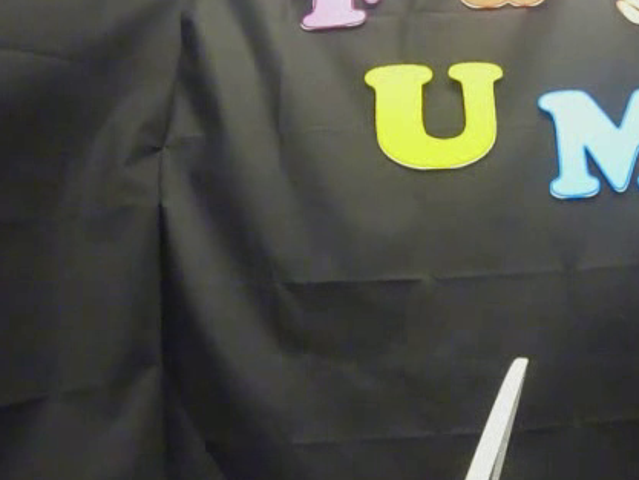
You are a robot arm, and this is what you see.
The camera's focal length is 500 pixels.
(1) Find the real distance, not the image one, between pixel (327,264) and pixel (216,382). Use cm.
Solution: I'd say 38.3 centimeters.
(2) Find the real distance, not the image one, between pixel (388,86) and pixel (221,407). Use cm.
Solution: I'd say 95.8 centimeters.
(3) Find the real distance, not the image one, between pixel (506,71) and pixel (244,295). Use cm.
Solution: I'd say 90.0 centimeters.
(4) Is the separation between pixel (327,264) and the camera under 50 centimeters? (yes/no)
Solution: No.
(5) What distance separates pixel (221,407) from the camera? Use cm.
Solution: Around 104.1 centimeters.
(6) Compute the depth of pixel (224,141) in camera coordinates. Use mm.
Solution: Approximately 1157 millimeters.
